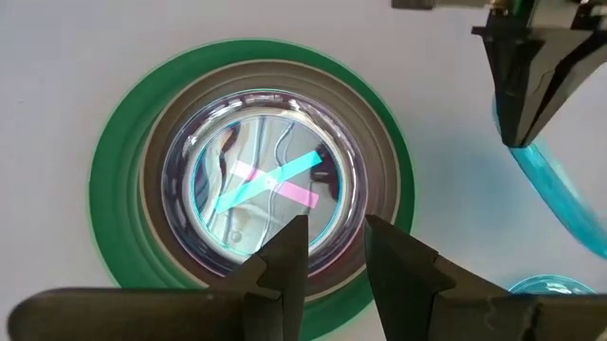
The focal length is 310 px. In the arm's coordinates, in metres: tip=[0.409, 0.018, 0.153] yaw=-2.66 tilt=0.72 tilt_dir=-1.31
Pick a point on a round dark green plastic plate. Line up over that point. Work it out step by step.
Round dark green plastic plate: at (142, 268)
Spot straight below the gripper: (283, 259)
Gap right in the picture ≈ -0.099 m
Gap up in the picture ≈ -0.010 m
Picture right, in the arm's axes = (cos(yaw), sin(yaw)) = (cos(-2.66), sin(-2.66)) = (-0.886, -0.463)
Picture up, in the arm's axes = (-sin(yaw), cos(yaw)) = (0.463, -0.886)
Move = gap right · picture right + gap up · picture up = -0.099 · (-0.886, -0.463) + (-0.010) · (0.463, -0.886) = (0.083, 0.055) m
Goal = tip + move = (0.409, 0.018) + (0.083, 0.055) = (0.492, 0.073) m
Length of the move = √(0.083² + 0.055²) = 0.100 m
Lined up already (within 0.02 m)? 0.100 ≥ 0.02, so no
